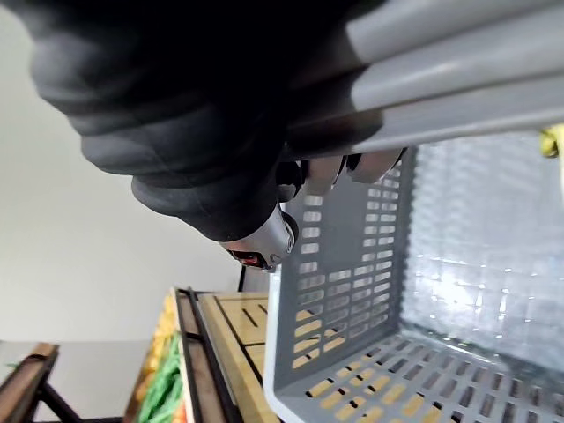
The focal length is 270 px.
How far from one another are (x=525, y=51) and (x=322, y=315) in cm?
25.4

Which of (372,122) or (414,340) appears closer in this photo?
(372,122)

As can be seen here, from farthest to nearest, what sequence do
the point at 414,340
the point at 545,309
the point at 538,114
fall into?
the point at 414,340 > the point at 545,309 > the point at 538,114

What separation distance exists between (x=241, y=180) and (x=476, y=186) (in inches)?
11.38

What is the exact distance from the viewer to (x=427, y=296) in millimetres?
300

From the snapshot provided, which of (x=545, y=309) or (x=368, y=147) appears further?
(x=545, y=309)

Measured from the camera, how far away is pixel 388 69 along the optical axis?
2.33 inches

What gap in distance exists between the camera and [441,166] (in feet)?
0.947

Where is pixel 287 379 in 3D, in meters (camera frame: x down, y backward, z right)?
(0.146, -0.245, 0.012)

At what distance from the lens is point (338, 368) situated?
27.3 cm

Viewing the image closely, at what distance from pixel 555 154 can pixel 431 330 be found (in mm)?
203

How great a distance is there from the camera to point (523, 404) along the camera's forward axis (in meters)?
0.210

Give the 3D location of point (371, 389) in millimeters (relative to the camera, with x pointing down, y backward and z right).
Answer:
(153, -242, 88)

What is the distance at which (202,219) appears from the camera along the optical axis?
7.3 centimetres

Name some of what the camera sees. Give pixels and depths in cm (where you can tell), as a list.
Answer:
- handle (457, 97): 5.7 cm
- mesh wall (343, 291)

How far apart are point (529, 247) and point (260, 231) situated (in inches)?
10.80

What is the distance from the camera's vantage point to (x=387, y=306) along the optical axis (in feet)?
1.050

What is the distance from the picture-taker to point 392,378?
0.254m
